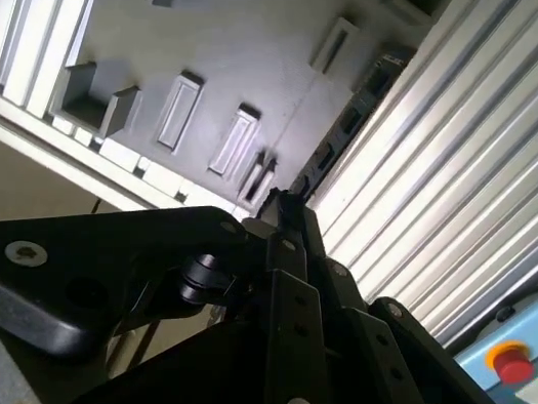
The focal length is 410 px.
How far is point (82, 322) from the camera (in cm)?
6.6
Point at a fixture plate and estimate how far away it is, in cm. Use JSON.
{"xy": [258, 53], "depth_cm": 28.2}
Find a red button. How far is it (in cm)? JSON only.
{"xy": [510, 362], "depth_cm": 33.9}
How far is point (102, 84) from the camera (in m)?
0.296
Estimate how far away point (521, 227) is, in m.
0.344
